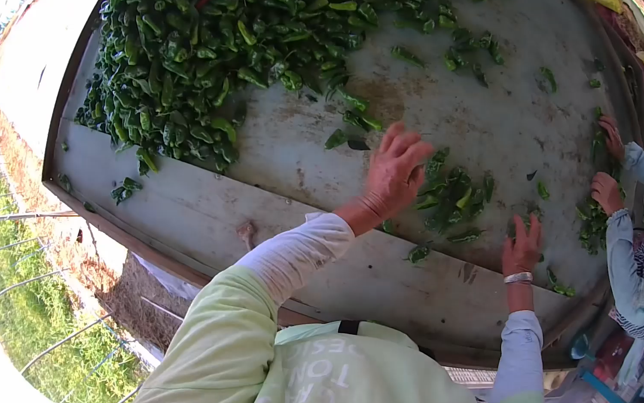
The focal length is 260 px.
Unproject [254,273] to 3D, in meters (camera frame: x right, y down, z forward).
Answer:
(-0.078, 0.083, 0.292)

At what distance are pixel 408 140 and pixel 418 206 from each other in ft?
0.464

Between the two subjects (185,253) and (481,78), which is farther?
(185,253)

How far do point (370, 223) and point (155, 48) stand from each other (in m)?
0.492

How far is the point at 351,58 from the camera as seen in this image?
44.8cm

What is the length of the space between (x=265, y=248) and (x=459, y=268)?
374 mm

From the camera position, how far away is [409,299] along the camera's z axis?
0.474 m

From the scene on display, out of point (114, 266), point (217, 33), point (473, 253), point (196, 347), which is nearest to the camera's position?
point (196, 347)

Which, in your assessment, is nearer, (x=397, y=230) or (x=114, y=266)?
(x=397, y=230)

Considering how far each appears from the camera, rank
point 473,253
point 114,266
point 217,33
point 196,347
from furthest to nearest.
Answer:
point 114,266
point 473,253
point 217,33
point 196,347

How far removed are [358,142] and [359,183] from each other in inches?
2.95

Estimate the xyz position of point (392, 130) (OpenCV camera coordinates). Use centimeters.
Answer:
(10.7, -10.7, 38.0)

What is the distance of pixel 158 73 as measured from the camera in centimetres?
38.1

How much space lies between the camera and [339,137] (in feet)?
1.444

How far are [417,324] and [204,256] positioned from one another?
46.9cm

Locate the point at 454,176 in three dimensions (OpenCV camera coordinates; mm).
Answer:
(240, -45, 434)

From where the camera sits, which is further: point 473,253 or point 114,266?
point 114,266

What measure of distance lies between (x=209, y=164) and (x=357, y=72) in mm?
332

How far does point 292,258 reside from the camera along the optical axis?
1.044 ft

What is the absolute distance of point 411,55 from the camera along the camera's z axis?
42.5 cm

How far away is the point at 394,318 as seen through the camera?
480mm

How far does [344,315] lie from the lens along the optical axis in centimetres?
49.3

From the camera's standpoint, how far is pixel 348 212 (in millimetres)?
366
